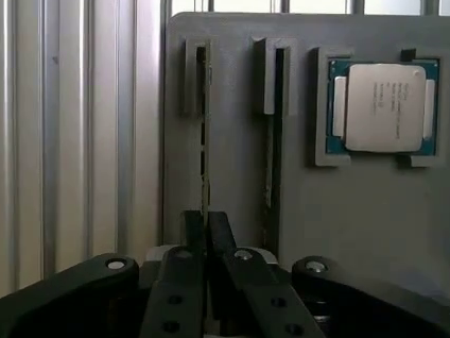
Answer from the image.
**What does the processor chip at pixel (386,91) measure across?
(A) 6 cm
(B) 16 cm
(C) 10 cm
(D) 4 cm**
(D)

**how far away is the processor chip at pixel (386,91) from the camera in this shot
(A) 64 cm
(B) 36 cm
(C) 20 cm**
(C)

